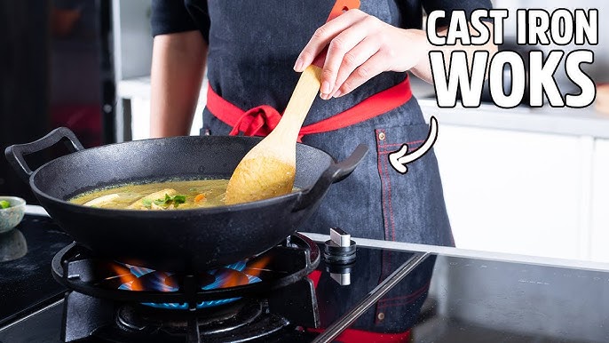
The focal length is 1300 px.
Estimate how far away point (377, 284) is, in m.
1.77
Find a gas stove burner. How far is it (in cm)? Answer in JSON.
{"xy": [185, 284], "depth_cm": 154.5}
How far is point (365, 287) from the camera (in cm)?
175.4
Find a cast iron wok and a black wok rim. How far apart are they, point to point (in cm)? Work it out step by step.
Cast iron wok: pixel (173, 227), depth ≈ 146.6 cm
Black wok rim: pixel (165, 213), depth ≈ 145.5 cm
Offset across the image ≈ 1.7 cm
Depth offset = 146.6 - 145.5 = 1.1 cm
Distance = sqrt(offset across the image^2 + depth offset^2) = sqrt(1.7^2 + 1.1^2) = 2.0 cm
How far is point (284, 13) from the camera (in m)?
2.25
